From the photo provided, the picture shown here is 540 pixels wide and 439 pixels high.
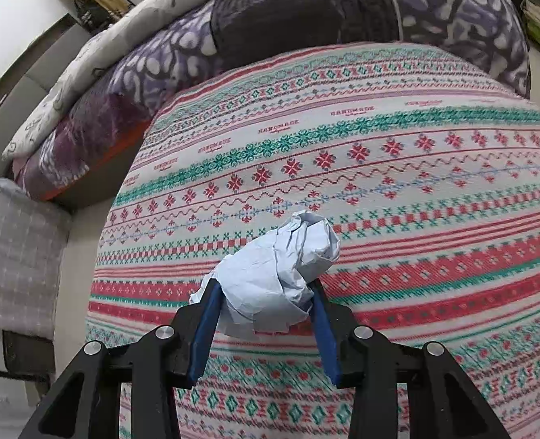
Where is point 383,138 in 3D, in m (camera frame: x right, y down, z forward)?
(0.092, -0.066, 0.179)

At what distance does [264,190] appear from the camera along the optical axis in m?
0.213

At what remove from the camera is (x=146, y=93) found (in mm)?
375

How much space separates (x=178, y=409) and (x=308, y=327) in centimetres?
14.9

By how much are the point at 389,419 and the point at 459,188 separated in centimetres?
17.2

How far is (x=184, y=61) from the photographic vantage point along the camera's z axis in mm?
324

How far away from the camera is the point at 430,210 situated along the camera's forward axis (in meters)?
0.153

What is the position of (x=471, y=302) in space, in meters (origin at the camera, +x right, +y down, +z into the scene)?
(0.137, 0.055, 0.119)

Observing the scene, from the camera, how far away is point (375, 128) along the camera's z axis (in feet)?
0.602

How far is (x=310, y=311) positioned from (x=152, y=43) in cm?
50.3

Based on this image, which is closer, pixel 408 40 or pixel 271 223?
pixel 271 223

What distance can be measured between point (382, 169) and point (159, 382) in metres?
0.189

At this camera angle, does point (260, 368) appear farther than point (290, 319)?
Yes

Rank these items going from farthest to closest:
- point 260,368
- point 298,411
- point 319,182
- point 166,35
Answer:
point 166,35
point 319,182
point 260,368
point 298,411

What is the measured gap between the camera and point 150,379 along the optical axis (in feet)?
0.164

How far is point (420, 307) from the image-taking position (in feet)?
0.443

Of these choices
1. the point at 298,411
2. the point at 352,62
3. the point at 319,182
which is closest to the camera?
the point at 298,411

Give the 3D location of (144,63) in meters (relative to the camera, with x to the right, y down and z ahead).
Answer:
(-0.226, -0.283, 0.342)

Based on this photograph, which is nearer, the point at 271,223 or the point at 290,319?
the point at 290,319

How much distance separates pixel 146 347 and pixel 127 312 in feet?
0.715

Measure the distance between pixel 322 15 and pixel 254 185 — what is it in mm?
261

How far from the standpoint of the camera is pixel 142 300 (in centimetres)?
22.7

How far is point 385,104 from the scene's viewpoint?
0.624ft
